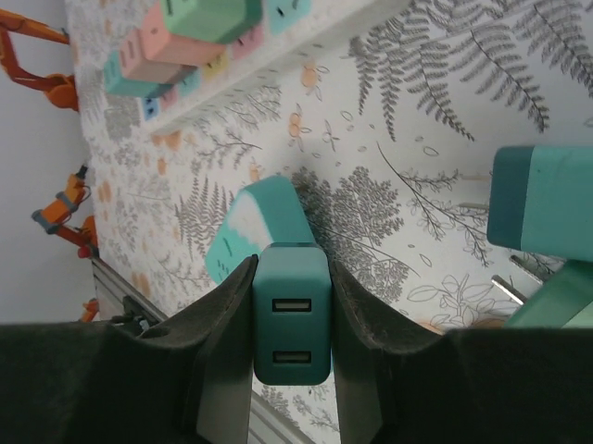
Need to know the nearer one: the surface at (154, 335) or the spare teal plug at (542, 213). The surface at (154, 335)
